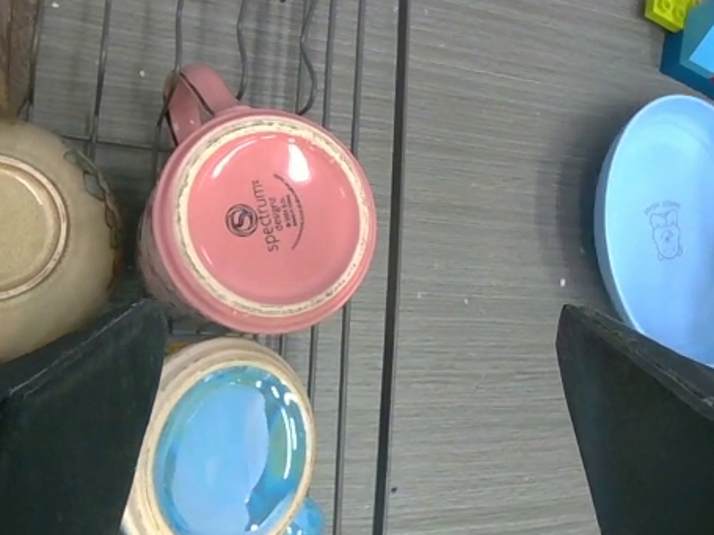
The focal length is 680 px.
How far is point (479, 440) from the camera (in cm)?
43.7
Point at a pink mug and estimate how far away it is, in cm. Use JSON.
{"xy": [256, 225], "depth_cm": 25.2}
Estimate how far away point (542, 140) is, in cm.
48.2
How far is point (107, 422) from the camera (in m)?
0.117
